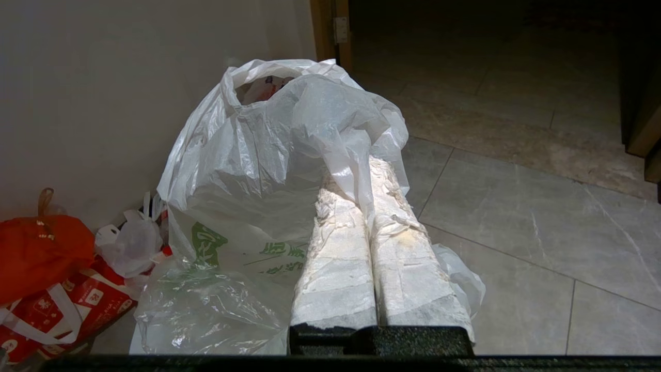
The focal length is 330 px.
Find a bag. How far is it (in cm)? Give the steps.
Position in the image: (58, 315)
Edge pixels: (50, 287), (79, 340)
Span in the image = sqrt((79 - 50)^2 + (340 - 287)^2) = 60 px
Physical span: about 13.5 cm
Distance from the camera = focal length * physical span / span in the image = 330 * 13.5 / 60 = 74.2 cm
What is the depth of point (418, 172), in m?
1.13
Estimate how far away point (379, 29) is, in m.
2.01
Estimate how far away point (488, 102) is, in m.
1.38
